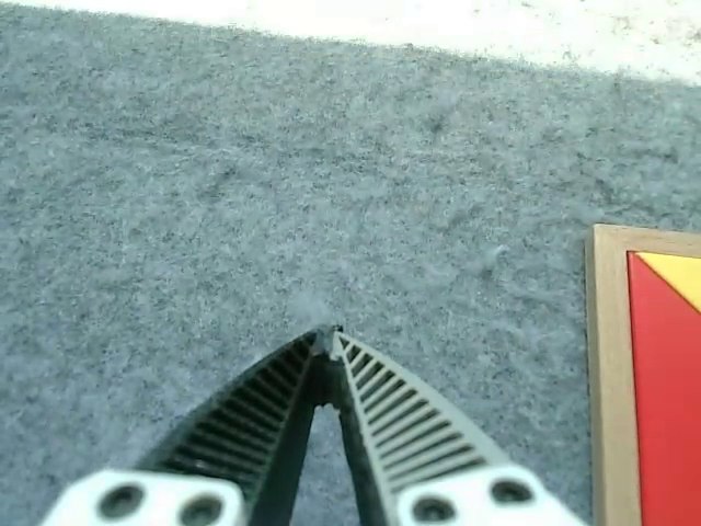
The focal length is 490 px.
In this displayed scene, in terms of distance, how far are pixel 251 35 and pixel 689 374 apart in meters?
0.22

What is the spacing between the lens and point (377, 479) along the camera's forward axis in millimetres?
79

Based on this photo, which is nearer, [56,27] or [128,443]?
[128,443]

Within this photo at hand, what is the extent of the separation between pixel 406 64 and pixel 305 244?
0.10 metres

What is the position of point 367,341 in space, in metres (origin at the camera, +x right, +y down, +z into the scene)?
(0.006, 0.026, 0.168)

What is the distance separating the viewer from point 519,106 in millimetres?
203

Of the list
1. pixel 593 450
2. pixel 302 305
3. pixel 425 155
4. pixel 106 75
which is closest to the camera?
pixel 593 450

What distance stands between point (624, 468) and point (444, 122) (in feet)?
0.45

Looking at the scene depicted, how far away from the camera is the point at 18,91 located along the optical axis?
226mm

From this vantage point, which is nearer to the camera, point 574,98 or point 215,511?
point 215,511

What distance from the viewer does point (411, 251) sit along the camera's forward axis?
0.18 meters

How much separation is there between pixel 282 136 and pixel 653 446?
0.552 feet

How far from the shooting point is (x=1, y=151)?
213mm

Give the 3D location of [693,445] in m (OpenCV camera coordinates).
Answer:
(0.098, 0.051, 0.140)

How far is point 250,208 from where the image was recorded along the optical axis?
19.2cm

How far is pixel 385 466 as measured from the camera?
0.08 metres

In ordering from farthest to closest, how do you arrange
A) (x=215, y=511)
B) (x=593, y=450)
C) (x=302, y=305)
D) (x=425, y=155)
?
(x=425, y=155)
(x=302, y=305)
(x=593, y=450)
(x=215, y=511)

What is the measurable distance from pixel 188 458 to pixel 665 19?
255 mm

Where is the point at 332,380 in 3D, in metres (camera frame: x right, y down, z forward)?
(-0.004, 0.028, 0.118)

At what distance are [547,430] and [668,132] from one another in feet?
0.42

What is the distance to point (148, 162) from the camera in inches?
8.07

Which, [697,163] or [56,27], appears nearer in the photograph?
[697,163]

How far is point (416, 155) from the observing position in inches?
7.74
